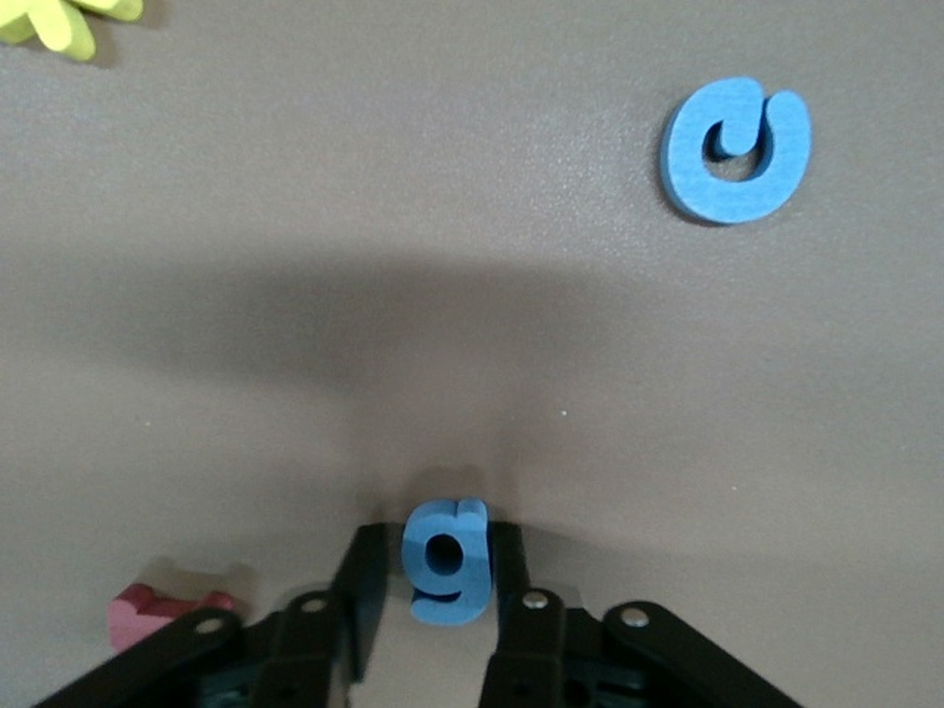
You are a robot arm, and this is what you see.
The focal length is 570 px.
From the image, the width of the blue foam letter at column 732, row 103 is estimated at 3.2cm.
